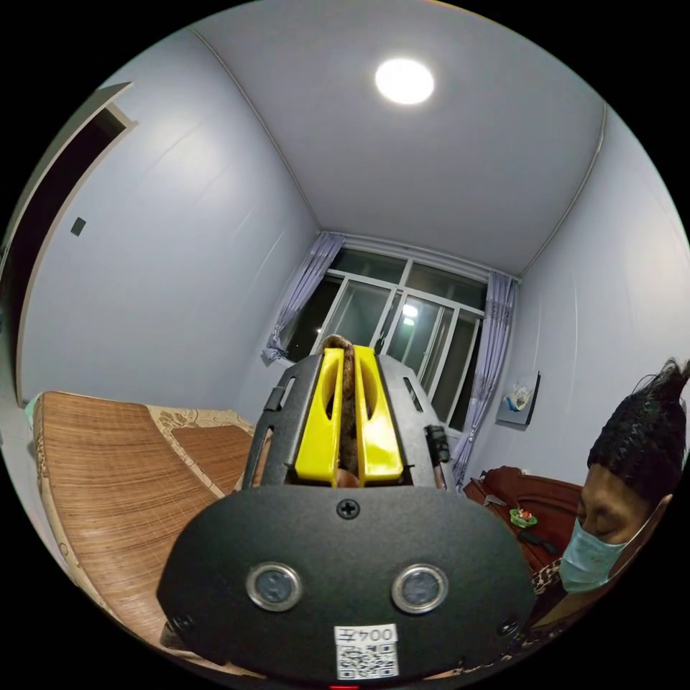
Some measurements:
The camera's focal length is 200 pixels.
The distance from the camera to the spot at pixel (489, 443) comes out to 6.3 feet.
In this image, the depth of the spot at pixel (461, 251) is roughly 8.0 feet.
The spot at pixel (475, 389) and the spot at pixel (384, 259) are 7.7 feet apart.
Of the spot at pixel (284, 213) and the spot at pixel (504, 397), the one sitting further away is the spot at pixel (284, 213).
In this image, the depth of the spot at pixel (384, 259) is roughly 10.0 feet.
